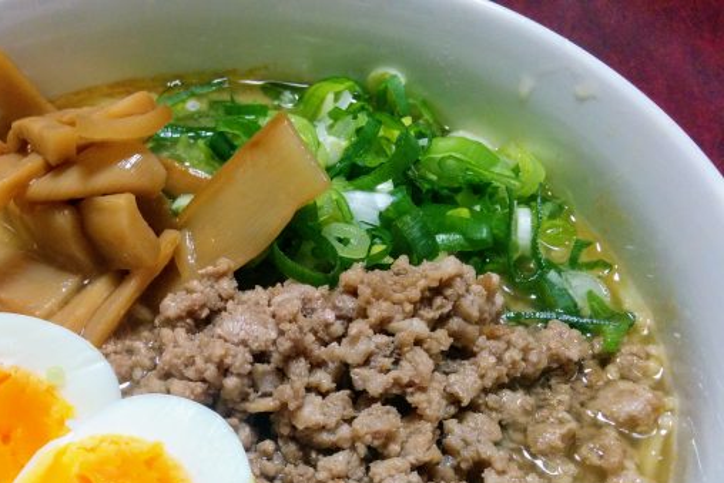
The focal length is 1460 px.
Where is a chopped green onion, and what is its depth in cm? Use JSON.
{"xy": [404, 191], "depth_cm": 28.9}
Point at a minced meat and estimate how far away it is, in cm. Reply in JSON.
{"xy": [408, 438], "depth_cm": 25.4}
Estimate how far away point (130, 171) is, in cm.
27.7
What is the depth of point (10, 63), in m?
0.287
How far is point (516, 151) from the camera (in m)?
0.303
